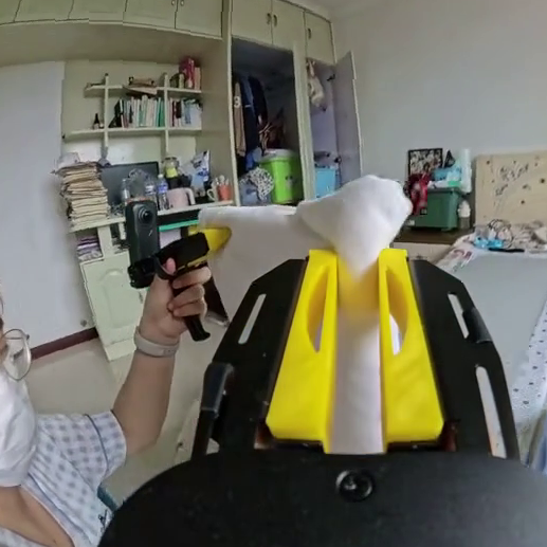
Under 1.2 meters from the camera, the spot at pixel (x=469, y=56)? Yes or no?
No

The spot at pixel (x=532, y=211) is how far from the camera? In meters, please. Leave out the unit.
1.82

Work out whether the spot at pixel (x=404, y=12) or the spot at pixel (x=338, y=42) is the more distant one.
spot at pixel (x=338, y=42)

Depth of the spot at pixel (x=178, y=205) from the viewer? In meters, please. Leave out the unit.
2.56

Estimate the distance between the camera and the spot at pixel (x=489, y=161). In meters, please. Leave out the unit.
2.06

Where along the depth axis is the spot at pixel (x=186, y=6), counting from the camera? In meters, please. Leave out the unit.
2.16

